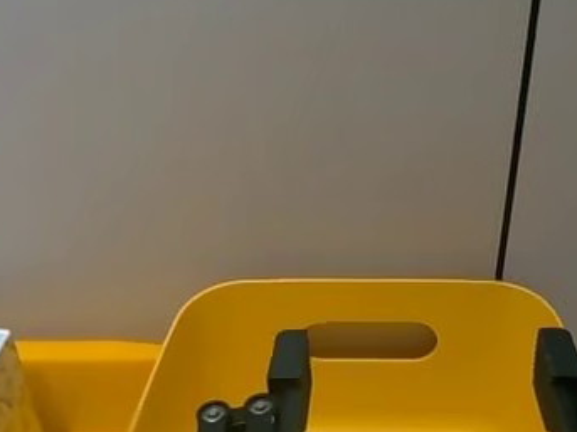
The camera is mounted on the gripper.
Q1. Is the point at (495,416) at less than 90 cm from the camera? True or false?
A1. true

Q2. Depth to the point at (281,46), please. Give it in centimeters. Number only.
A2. 30.5

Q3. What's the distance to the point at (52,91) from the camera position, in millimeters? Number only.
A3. 333

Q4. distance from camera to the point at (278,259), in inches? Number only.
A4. 14.8

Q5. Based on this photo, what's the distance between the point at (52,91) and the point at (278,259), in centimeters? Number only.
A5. 14.2

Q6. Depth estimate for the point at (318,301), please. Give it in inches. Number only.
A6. 14.7

